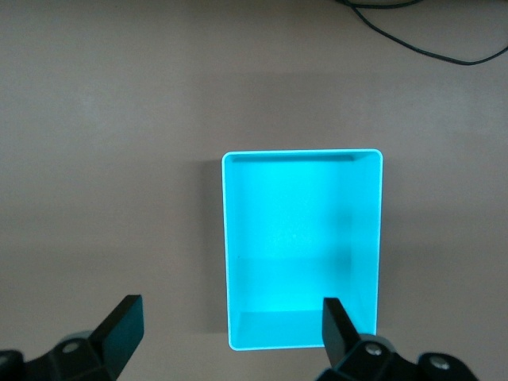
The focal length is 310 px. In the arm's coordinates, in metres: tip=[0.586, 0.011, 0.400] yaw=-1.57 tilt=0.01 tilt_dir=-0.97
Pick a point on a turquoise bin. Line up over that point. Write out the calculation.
Turquoise bin: at (302, 209)
Going straight down, the gripper lands at: (245, 201)
Error right in the image ≈ 0.103 m
Error up in the image ≈ -0.018 m
Image right, in the arm's axes = (cos(yaw), sin(yaw)) = (cos(-1.57), sin(-1.57)) = (0.001, -1.000)
Image up, in the arm's axes = (-sin(yaw), cos(yaw)) = (1.000, 0.001)
Move = error right · image right + error up · image up = 0.103 · (0.001, -1.000) + (-0.018) · (1.000, 0.001) = (-0.018, -0.103) m
New position = tip + move = (0.586, 0.011) + (-0.018, -0.103) = (0.568, -0.092) m
Distance to move = √((-0.018)² + (-0.103)²) = 0.105 m
Lined up before the move (within 0.02 m)? 0.105 ≥ 0.02, so no
